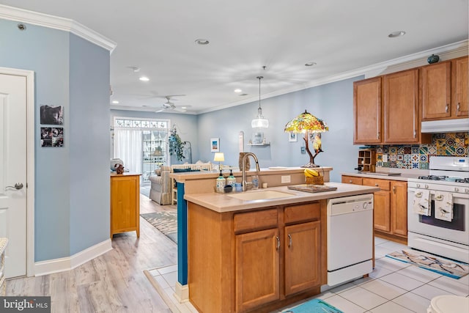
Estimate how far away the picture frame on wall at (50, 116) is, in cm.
299.2
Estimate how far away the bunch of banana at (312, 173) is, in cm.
295.7
